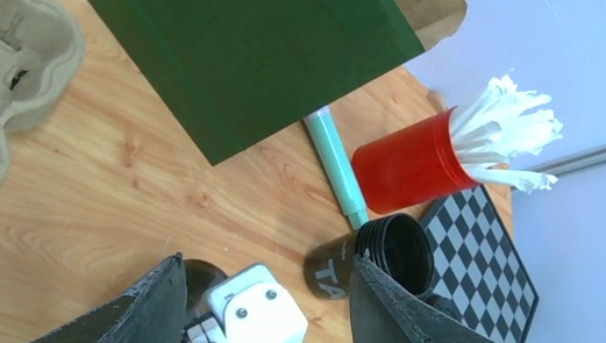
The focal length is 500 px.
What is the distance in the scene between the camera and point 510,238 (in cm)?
96.2

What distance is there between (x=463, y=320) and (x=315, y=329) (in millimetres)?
301

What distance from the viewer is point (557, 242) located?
1018 mm

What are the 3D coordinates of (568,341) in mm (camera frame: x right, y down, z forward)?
(476, 307, 908)

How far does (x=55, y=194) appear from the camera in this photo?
0.414 metres

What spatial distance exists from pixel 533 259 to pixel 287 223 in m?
0.663

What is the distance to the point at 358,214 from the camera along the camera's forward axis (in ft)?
2.160

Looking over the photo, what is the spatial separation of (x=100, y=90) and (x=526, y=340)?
818 millimetres

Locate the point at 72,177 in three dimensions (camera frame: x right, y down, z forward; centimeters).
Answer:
(-20.2, 0.5, 42.9)

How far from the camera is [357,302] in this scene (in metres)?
0.130

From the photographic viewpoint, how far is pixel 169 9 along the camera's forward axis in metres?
0.451

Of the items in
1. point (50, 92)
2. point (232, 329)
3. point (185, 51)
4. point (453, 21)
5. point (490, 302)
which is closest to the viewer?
point (232, 329)

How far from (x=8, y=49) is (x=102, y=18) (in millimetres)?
134

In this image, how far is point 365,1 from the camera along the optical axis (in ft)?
1.181

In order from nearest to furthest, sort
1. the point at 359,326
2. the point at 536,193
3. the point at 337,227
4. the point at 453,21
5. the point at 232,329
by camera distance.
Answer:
the point at 359,326, the point at 232,329, the point at 453,21, the point at 337,227, the point at 536,193

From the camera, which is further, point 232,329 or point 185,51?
point 185,51

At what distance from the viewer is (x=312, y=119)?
0.649m

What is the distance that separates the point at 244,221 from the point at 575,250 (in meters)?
0.736

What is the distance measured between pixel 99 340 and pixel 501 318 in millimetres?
881

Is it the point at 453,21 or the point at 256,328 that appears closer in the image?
the point at 256,328

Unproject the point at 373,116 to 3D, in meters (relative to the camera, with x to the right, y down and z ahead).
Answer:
(0.109, -0.083, 0.798)

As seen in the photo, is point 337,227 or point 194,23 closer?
point 194,23

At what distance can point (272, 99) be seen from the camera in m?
0.452
